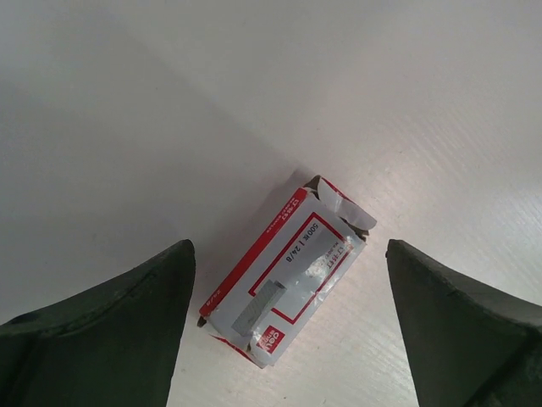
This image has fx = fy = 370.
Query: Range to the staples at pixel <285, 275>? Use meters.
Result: From where the picture was taken, the staples at pixel <285, 275> is about 0.150 m away.
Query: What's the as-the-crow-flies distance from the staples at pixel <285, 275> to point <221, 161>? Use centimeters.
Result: The 3D distance between the staples at pixel <285, 275> and point <221, 161> comes to 5.4 cm.
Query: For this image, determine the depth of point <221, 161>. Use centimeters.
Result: Point <221, 161> has a depth from the camera of 15.5 cm.
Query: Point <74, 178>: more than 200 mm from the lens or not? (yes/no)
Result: no
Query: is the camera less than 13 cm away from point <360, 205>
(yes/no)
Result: no
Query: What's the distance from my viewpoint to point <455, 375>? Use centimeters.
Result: Point <455, 375> sits 8.5 cm from the camera.
